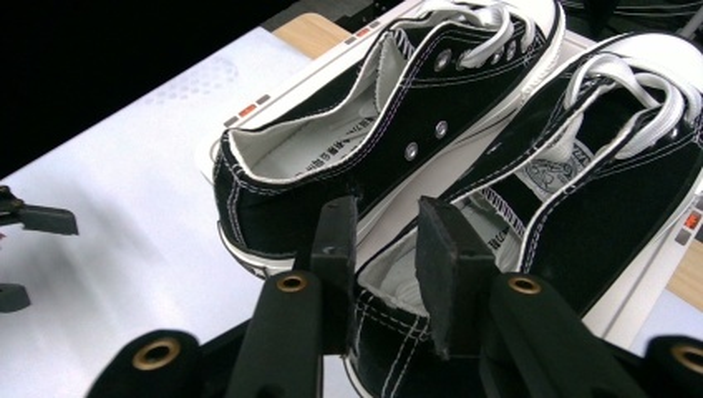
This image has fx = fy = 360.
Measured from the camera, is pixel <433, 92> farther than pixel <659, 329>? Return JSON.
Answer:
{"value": false}
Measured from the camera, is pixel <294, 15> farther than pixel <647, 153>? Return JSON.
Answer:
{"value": true}
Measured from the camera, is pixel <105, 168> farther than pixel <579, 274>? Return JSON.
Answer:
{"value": true}
